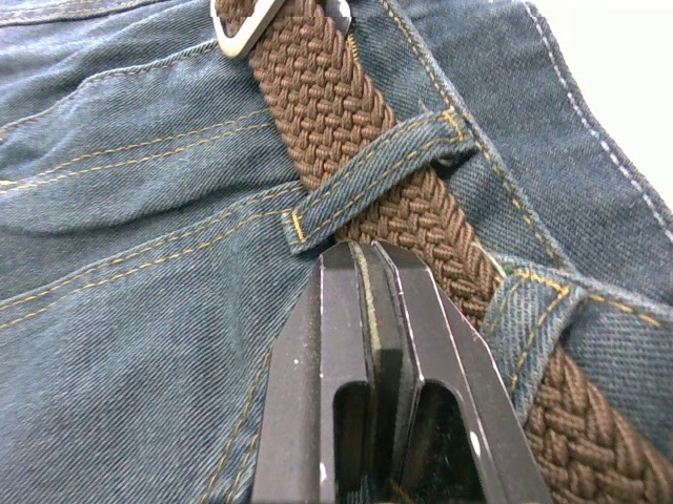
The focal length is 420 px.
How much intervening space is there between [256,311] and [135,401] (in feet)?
0.110

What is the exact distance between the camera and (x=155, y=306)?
4.09 inches

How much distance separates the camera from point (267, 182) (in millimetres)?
114

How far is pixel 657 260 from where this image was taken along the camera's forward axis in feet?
0.279

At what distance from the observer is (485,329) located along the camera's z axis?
7.6 centimetres

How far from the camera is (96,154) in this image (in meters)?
0.125

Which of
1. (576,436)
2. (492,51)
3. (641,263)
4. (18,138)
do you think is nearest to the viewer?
(576,436)

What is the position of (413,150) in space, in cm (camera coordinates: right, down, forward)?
(1.8, -2.3, 9.7)

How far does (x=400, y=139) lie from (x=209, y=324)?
2.50 inches

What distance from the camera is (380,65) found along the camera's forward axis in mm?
115

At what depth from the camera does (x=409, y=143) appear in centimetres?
9.7

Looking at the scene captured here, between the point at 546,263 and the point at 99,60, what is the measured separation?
0.161 m

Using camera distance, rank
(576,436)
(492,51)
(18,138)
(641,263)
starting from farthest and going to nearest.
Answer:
(18,138) → (492,51) → (641,263) → (576,436)

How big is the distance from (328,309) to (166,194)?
7.0 centimetres

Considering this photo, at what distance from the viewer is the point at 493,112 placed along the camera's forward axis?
107 mm

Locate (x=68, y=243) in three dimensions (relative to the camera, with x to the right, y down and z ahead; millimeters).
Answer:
(-76, -2, 118)

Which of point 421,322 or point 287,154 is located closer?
point 421,322

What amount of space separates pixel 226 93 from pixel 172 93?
18 mm

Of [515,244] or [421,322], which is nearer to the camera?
[421,322]

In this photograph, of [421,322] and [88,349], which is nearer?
[421,322]

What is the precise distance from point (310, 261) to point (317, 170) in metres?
0.024

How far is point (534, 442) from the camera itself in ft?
0.212

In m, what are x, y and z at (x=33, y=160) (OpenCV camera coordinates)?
(-0.096, -0.029, 0.131)
